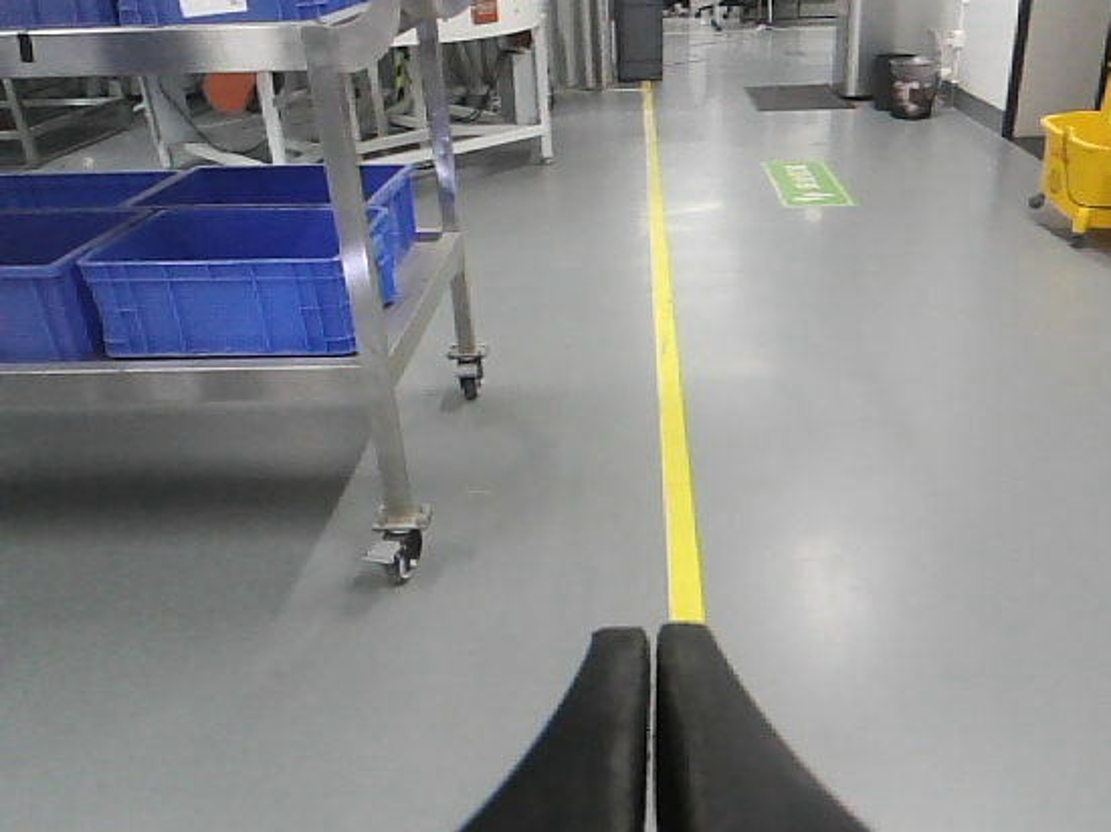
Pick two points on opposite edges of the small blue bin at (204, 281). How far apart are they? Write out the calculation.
Physical size ~ 40.2 cm
Edge pixels: (90, 283), (344, 280)
Apparent size = sqrt((344 - 90)**2 + (283 - 280)**2) = 254 px
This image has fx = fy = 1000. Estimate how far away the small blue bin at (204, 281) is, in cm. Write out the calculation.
Depth = focal length * physical size / apparent size = 1000 * 40.2 / 254 = 158.3 cm
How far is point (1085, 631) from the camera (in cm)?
155.0
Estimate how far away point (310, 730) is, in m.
1.411
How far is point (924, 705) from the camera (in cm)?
141.7
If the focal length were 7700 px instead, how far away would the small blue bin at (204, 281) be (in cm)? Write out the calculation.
Depth = focal length * physical size / apparent size = 7700 * 40.2 / 254 = 1218.7 cm
